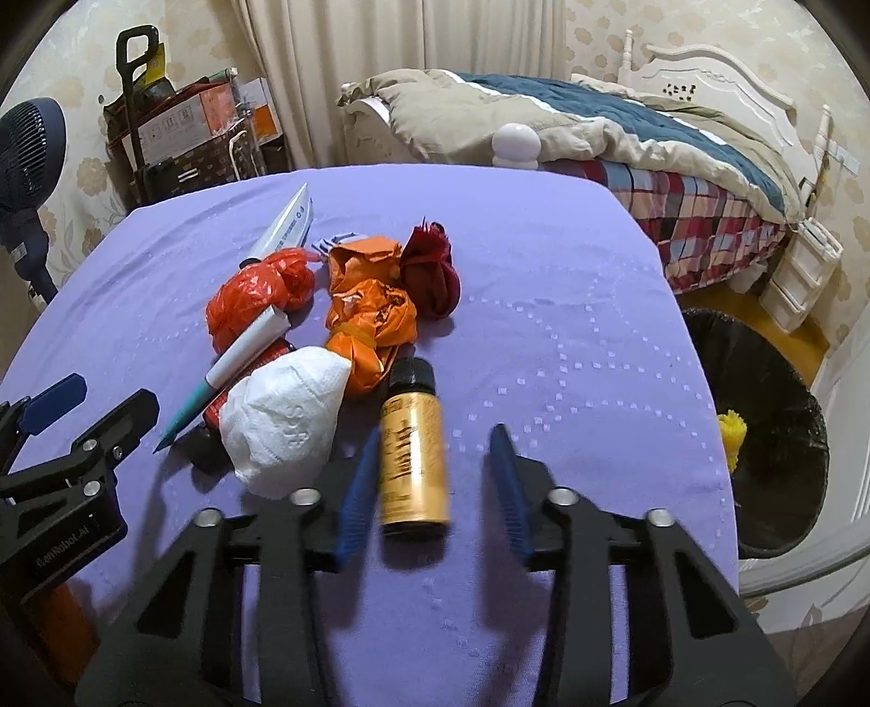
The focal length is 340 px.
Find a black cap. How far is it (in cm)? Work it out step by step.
Location: (411, 373)
Edges: (389, 376), (433, 375)
Size in the image = sqrt((433 - 389)^2 + (376 - 375)^2) = 44 px
Physical size ≈ 1.7 cm
Distance from the camera = focal length * physical size / size in the image = 340 * 1.7 / 44 = 13.1 cm
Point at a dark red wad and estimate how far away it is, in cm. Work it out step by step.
Location: (433, 272)
Edges: (415, 226), (439, 318)
Size in the image = sqrt((439 - 415)^2 + (318 - 226)^2) = 95 px
Physical size ≈ 4.9 cm
Distance from the camera = focal length * physical size / size in the image = 340 * 4.9 / 95 = 17.5 cm
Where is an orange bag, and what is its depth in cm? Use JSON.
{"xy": [370, 327], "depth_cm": 12.9}
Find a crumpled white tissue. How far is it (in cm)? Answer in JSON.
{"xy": [283, 419], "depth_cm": 9.3}
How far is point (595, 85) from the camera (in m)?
1.326
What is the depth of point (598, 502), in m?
0.109
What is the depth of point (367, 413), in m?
0.141
